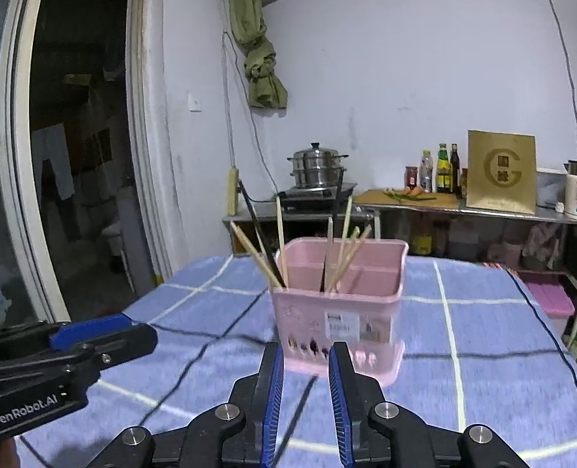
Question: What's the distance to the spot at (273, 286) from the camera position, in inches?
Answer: 13.5 in.

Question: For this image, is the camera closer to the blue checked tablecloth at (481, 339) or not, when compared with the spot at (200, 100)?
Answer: Yes.

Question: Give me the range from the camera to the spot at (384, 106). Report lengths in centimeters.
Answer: 152.2 cm.

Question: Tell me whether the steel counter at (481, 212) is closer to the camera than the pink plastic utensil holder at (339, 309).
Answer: No.

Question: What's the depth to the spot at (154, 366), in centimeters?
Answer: 37.9 cm.

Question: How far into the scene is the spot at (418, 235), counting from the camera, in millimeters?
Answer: 1477 mm.

